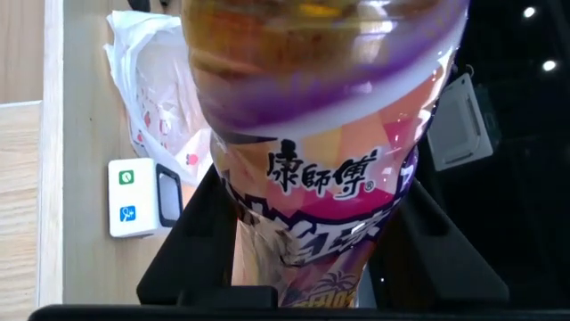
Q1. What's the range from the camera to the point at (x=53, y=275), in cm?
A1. 25.2 centimetres

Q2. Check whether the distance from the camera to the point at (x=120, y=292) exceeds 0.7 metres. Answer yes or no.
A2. no

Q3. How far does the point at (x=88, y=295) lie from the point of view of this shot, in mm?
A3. 291 millimetres

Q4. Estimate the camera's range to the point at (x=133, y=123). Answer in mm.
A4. 452 millimetres

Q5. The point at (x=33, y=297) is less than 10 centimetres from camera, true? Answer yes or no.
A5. no

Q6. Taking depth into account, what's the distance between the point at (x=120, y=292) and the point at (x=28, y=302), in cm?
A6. 12.8 centimetres

